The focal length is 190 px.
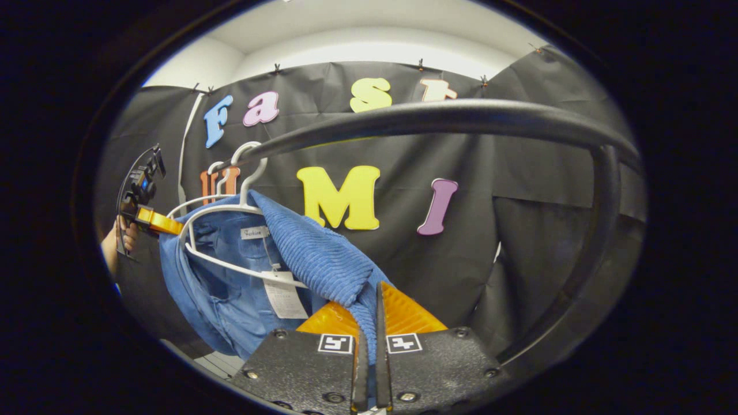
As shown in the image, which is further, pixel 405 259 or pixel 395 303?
pixel 405 259

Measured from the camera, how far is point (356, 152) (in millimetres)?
748

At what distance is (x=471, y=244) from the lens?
77.3cm

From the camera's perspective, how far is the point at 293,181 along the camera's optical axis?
0.759 meters

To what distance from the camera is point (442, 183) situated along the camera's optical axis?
2.464 feet

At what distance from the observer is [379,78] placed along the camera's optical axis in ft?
2.252

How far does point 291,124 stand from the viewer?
28.05 inches

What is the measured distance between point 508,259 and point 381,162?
75.0 centimetres

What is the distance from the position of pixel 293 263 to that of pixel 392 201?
2.267 feet

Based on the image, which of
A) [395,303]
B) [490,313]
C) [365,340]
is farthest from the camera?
[490,313]

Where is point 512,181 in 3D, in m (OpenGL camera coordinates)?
(0.592, 0.144, -0.584)

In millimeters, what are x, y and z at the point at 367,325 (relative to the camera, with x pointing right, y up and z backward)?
(-1, -66, -77)

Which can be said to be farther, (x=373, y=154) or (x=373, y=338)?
(x=373, y=154)

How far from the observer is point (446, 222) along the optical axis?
779mm

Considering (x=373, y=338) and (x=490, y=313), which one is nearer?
(x=373, y=338)

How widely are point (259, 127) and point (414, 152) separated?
760 millimetres

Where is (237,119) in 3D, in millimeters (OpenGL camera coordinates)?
(-715, 571, -665)

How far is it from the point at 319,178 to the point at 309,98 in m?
0.477

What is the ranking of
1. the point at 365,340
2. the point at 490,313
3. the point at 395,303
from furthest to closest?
the point at 490,313, the point at 395,303, the point at 365,340

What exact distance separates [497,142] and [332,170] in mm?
813

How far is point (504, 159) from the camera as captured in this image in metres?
0.634

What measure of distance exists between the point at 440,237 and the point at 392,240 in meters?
0.220

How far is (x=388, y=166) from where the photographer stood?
758 mm
